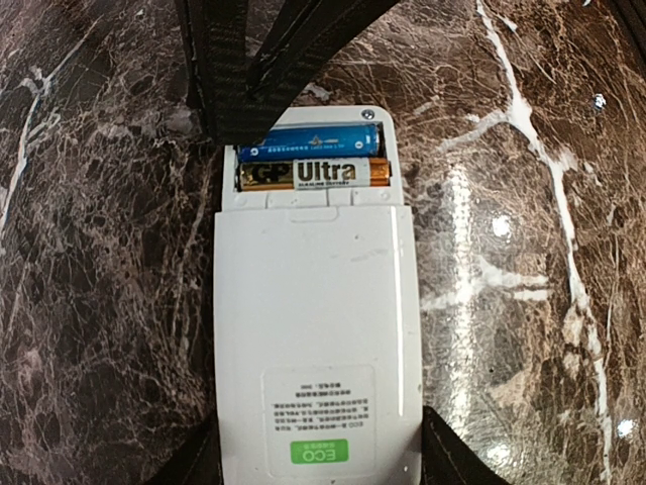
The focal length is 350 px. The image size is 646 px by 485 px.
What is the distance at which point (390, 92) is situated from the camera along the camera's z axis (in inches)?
4.61

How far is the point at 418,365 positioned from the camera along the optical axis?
0.273ft

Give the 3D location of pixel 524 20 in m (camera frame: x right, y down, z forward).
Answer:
(0.106, -0.112, 0.127)

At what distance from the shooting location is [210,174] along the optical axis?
4.39 inches

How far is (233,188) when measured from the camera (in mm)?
96

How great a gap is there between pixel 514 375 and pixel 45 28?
11.18 inches

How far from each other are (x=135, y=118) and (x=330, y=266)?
0.314 ft

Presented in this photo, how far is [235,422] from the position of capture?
0.264ft

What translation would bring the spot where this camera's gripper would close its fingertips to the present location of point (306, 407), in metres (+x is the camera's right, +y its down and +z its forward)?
(-0.005, -0.013, -0.012)

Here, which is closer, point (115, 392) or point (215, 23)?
point (215, 23)

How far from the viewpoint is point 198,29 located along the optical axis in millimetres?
63

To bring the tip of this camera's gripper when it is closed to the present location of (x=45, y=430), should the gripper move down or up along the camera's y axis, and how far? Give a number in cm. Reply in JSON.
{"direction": "down", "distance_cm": 1.9}

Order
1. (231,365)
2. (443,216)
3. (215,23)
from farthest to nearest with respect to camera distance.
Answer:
(443,216) → (231,365) → (215,23)

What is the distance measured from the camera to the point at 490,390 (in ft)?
0.318

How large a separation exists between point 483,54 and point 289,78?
9.7 centimetres

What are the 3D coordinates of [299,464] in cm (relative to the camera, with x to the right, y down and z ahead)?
(-0.4, 5.7, 7.7)

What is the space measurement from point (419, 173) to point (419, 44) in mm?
60

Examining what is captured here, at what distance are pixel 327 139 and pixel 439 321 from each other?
65 millimetres

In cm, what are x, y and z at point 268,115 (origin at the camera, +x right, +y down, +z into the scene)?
(-1.2, -3.5, 8.9)

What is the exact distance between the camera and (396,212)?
9.2cm

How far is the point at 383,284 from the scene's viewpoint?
0.286 ft

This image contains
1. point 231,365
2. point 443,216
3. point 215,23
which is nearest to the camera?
point 215,23

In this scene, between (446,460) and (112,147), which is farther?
(112,147)

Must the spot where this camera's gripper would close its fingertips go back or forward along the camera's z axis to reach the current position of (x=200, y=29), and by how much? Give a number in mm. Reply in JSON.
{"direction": "back", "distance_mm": 31}

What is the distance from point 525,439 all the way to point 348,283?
0.088 m

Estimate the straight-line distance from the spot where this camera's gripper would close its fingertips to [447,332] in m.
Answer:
0.048

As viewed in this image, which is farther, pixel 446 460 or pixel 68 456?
pixel 68 456
